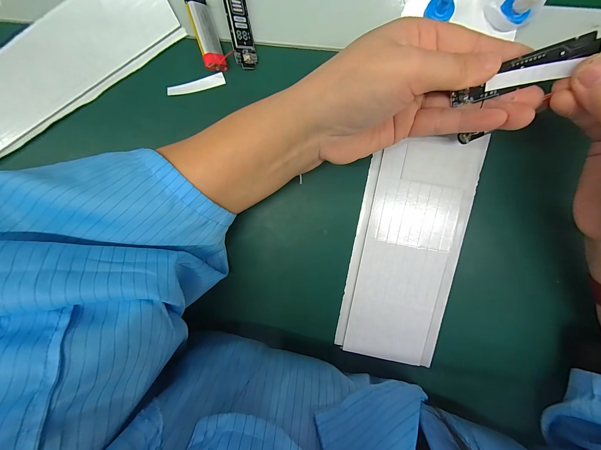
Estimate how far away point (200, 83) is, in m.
0.20
